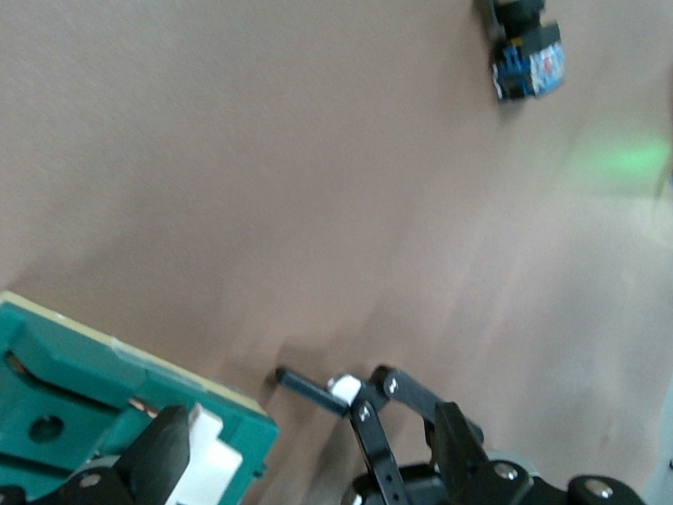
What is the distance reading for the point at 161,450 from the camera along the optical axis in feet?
0.415

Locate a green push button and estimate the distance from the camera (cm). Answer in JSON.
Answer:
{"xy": [523, 56], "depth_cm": 26.1}

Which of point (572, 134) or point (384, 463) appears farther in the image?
point (572, 134)

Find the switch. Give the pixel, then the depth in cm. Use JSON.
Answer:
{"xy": [110, 419], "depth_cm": 13.3}

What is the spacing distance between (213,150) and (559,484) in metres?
0.438

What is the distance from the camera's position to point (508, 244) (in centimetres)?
31.1

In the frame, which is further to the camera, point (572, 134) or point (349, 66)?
point (572, 134)

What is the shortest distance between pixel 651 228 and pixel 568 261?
16.5cm

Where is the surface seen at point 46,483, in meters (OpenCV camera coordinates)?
(-0.088, 0.070, 0.126)

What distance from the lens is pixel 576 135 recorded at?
345mm

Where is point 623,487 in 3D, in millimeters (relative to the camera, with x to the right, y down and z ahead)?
(65, 53, 93)

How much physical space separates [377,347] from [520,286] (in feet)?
0.466

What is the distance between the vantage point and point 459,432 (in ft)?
0.405

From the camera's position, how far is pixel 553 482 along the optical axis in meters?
0.395

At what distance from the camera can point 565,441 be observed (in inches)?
15.61

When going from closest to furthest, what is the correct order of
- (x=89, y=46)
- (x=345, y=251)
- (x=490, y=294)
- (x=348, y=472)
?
(x=89, y=46) → (x=345, y=251) → (x=348, y=472) → (x=490, y=294)

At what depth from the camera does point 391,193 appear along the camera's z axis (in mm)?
246

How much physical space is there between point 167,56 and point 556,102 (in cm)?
28.5

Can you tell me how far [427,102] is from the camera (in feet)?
0.829
